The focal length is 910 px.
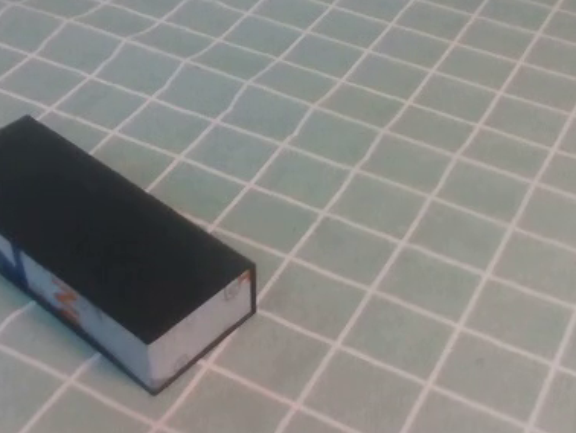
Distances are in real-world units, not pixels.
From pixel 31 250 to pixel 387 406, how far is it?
0.183 metres

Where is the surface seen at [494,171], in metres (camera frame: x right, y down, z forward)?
(0.124, -0.027, 0.544)

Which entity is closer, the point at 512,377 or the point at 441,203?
the point at 512,377

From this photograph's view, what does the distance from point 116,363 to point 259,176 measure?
0.153 m

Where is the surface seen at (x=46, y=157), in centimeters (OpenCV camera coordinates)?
(-12.7, -3.1, 48.9)

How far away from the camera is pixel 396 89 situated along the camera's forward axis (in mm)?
604

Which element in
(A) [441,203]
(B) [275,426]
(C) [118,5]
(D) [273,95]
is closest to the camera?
(B) [275,426]

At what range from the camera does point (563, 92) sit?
60.5 cm

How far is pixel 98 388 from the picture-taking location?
42.6 centimetres

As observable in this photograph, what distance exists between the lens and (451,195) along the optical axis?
1.730 feet

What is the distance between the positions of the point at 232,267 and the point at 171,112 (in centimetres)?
18.2

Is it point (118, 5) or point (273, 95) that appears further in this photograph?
point (118, 5)

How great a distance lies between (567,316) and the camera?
460mm

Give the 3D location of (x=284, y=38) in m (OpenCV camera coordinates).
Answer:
(-0.003, -0.126, 0.649)

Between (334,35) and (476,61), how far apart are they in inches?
4.03

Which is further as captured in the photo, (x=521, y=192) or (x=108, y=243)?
(x=521, y=192)

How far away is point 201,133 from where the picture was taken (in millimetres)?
566

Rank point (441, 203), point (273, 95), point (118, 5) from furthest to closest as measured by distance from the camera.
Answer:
point (118, 5) > point (273, 95) > point (441, 203)

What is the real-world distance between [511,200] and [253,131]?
0.162 metres

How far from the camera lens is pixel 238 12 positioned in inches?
26.50

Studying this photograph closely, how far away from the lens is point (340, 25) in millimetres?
664

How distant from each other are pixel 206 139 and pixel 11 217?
14.4cm

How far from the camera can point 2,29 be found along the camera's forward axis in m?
0.651
